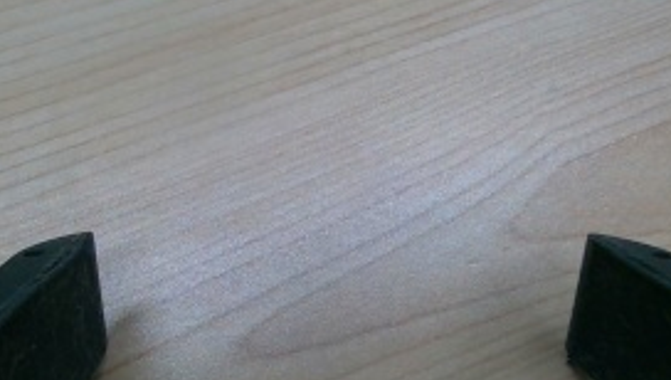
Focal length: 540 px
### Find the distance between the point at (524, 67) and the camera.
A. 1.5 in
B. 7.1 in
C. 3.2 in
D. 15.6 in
B

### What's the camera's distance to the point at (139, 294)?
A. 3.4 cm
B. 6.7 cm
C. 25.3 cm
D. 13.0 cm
D

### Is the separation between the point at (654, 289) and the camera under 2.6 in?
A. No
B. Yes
A

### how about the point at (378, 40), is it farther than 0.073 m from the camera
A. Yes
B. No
A

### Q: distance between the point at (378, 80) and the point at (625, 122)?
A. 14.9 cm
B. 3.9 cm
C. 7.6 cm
C

